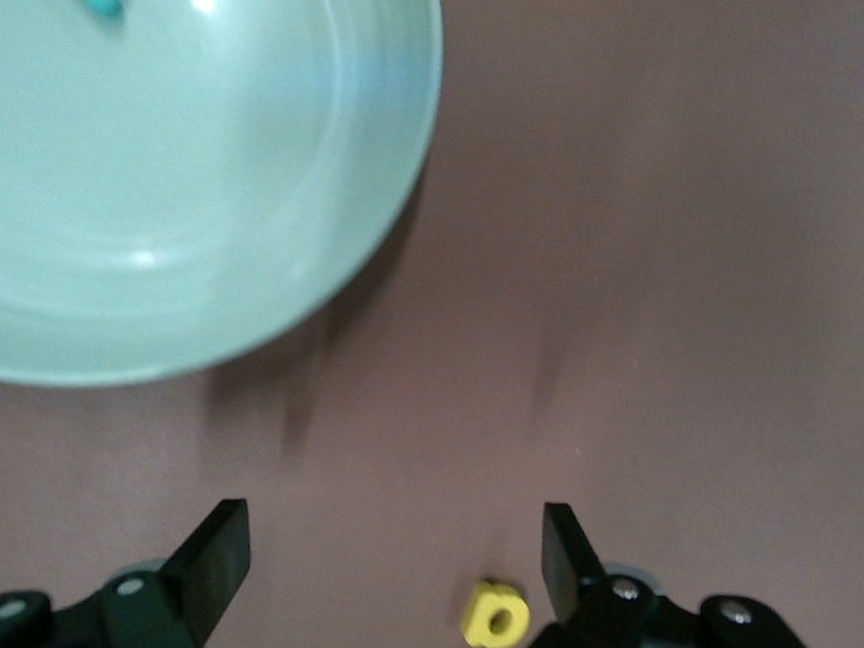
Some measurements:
Prompt: Teleop check — nudging the hand 40 mm forward, would it still be short of the green plate seen at 203,203? Answer yes or no.
Response: No.

Prompt: In the gripper's own frame, what is the left/right and up/down move toward the green plate seen at 203,203? Reply in plain English.
Response: You'd go 63 mm to the left and 98 mm up.

